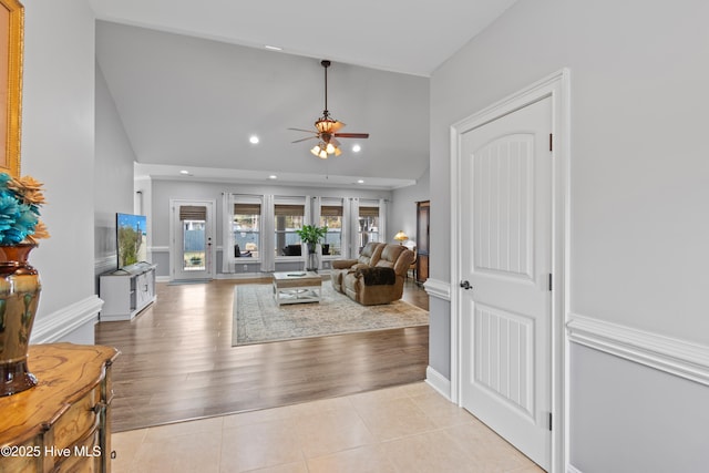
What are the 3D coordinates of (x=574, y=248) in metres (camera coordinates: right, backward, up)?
(1.10, -1.60, -0.06)

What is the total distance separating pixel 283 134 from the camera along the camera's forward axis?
644 centimetres

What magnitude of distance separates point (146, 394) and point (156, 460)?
880 millimetres

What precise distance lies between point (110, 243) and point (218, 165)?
8.61 ft

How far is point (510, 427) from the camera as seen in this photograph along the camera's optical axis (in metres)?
2.01

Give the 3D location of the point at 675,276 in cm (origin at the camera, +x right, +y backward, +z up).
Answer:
(124, -124, -15)

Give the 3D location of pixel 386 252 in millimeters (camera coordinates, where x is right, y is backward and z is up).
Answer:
(632, -6406, -310)

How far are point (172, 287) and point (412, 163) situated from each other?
6.38 metres

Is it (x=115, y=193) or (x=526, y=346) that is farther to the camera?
(x=115, y=193)

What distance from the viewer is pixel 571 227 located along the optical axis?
162cm

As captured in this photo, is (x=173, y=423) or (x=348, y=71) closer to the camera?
(x=173, y=423)

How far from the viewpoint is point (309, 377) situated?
9.61ft

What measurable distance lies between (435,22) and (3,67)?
2.21 m

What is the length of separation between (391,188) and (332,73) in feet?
16.8

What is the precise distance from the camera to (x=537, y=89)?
69.6 inches

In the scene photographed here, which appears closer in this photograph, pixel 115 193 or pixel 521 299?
pixel 521 299

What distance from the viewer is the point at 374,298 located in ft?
18.3

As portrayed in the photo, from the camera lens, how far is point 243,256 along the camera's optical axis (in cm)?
884

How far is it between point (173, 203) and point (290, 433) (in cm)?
774

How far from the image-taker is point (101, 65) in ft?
15.1

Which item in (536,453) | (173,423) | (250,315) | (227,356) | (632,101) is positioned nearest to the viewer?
(632,101)

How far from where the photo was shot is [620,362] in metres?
1.42

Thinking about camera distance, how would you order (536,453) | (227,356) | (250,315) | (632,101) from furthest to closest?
(250,315) > (227,356) > (536,453) > (632,101)
